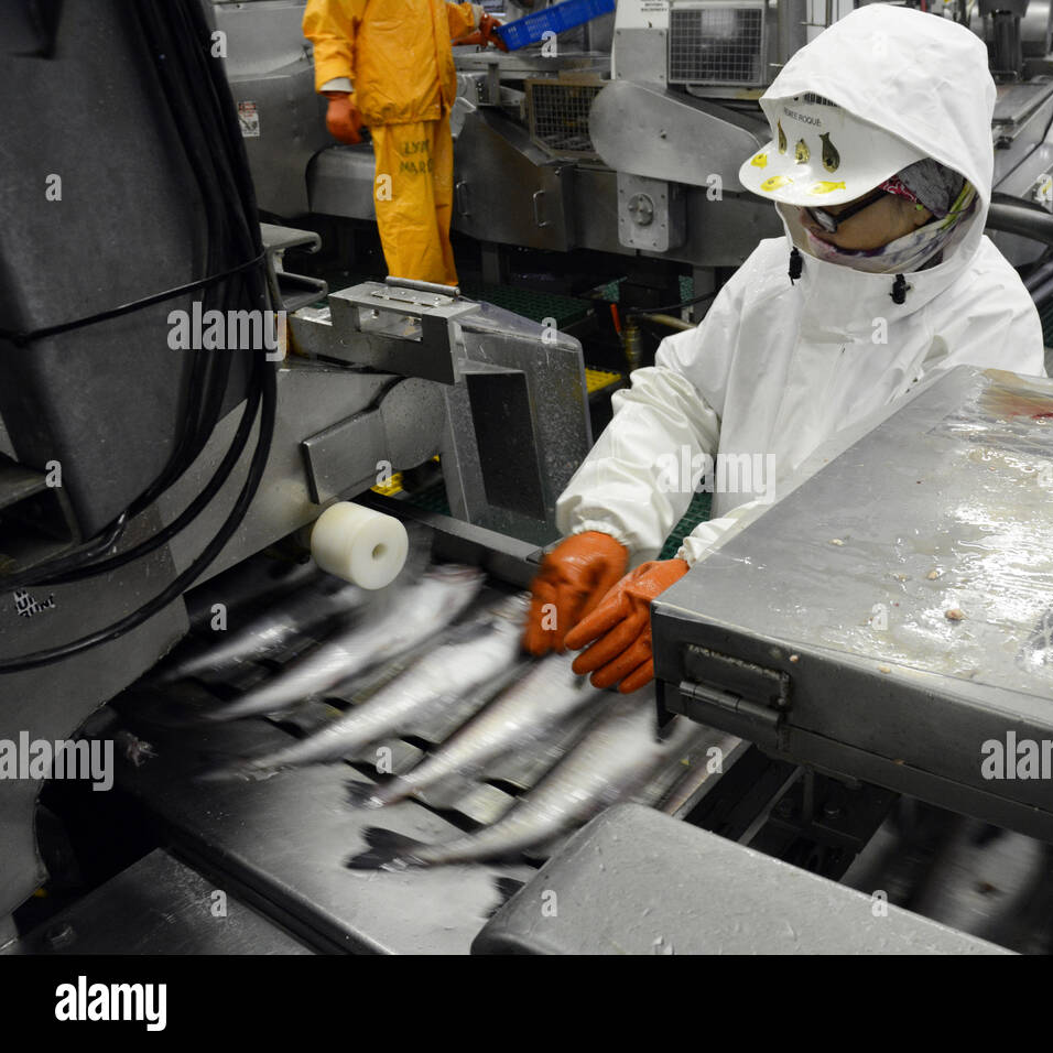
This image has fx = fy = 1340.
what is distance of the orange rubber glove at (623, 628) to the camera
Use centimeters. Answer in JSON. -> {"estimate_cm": 184.0}
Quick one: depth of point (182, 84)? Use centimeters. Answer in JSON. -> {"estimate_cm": 150.3}
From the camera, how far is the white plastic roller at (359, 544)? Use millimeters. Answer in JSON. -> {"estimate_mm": 1935}
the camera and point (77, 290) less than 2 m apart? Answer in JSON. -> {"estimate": true}
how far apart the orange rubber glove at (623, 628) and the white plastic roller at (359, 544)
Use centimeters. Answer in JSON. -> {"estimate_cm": 41.3}
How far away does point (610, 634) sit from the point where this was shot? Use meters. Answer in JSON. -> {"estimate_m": 1.857}
